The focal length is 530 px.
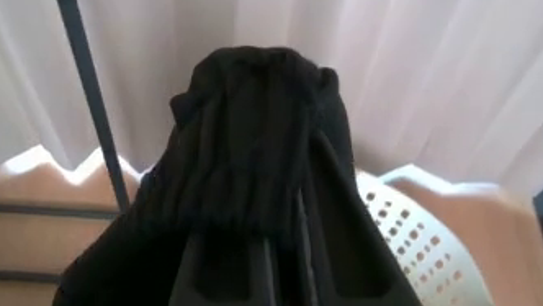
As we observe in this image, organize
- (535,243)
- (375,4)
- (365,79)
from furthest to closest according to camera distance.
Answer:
(535,243), (365,79), (375,4)

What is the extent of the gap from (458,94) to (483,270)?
1.455 ft

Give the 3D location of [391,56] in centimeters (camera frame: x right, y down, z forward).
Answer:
(21.9, -17.7, 99.7)

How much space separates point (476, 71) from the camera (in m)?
1.031

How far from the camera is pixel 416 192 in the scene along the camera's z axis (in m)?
1.378

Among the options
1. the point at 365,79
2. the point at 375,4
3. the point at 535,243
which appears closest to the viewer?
the point at 375,4

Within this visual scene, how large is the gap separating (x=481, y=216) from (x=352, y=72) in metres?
0.585

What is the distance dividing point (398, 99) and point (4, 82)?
82.1cm

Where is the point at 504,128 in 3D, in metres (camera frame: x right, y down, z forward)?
(0.491, -0.052, 1.164)

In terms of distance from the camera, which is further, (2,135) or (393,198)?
(2,135)

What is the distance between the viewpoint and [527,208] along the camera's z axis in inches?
54.33

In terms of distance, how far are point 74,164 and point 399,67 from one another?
777 millimetres

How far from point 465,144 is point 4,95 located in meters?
1.027

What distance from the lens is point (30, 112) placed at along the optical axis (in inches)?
44.83

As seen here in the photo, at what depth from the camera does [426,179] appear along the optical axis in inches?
54.31

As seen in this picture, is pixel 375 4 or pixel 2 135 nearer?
pixel 375 4

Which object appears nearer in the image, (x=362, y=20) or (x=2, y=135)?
(x=362, y=20)

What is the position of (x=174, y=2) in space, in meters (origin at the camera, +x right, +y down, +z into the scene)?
(-0.174, -0.268, 0.940)

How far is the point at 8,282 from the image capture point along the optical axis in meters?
1.136

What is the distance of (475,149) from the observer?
1239 millimetres

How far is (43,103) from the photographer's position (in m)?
1.067

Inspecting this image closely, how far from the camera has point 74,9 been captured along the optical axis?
2.005 ft

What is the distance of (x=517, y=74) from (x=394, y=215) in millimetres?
349
